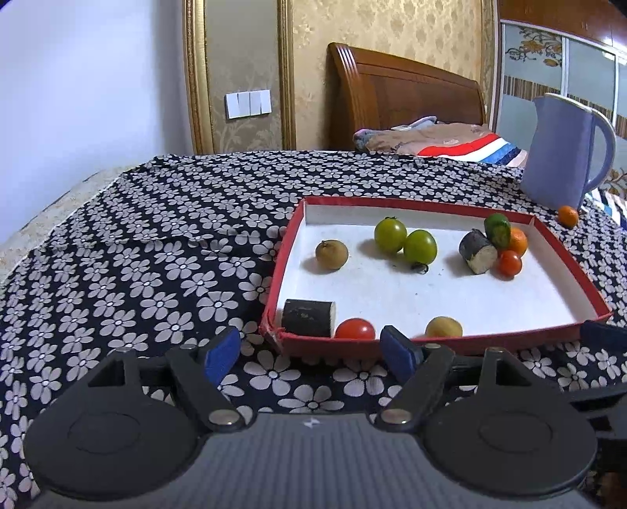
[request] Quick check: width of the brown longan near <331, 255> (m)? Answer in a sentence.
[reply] A gripper closing on the brown longan near <331, 255> needs an opening of about 0.03 m.
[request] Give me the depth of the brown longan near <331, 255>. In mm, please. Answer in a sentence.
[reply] The brown longan near <331, 255> lies at roughly 267 mm from the camera.
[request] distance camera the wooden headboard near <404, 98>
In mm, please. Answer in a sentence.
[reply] From the lens, the wooden headboard near <404, 98> is about 1319 mm away.
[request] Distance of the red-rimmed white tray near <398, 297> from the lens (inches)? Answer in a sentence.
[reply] The estimated depth of the red-rimmed white tray near <398, 297> from the camera is 10 in.
